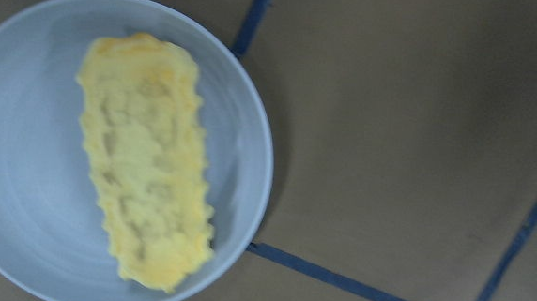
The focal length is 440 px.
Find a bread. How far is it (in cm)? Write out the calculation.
Location: (147, 205)
Edge pixels: (133, 35), (159, 290)
Apparent size = sqrt((159 - 133)**2 + (290 - 35)**2) = 256 px
Real size ~ 15.2 cm
Depth = focal length * real size / apparent size = 440 * 15.2 / 256 = 26.1 cm
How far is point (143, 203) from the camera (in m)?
0.249
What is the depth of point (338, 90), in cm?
28.4
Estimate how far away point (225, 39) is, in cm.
27.6
